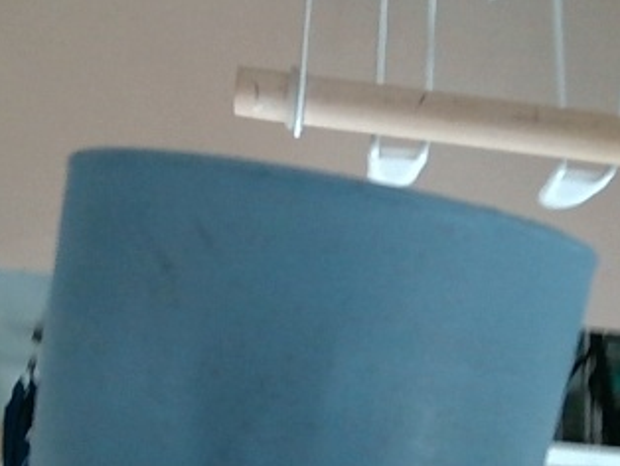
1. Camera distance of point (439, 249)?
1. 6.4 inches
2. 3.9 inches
2. 3.9 inches
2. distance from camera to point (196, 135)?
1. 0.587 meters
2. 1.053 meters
1. 0.587 meters
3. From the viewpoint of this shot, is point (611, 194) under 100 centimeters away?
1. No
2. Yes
2. Yes
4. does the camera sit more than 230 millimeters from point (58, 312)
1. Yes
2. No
2. No
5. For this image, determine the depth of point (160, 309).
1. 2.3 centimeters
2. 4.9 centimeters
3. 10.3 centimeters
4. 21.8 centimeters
3. 10.3 centimeters
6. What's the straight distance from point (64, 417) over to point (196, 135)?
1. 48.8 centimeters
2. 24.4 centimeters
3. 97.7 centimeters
1. 48.8 centimeters
